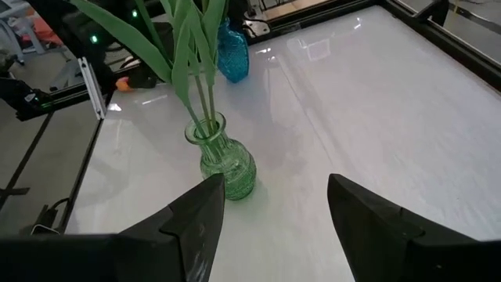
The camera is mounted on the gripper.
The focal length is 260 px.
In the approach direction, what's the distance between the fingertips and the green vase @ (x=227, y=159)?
20.0 cm.

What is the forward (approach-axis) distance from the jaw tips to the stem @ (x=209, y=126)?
18.7 cm.

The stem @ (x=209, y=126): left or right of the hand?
Left.

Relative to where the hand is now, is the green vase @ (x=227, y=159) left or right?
Left.

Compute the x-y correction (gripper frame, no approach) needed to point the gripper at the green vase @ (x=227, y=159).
Left: 4.5 cm, down: 7.6 cm.

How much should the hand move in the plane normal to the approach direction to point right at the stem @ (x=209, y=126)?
Left: 6.3 cm, down: 2.9 cm.

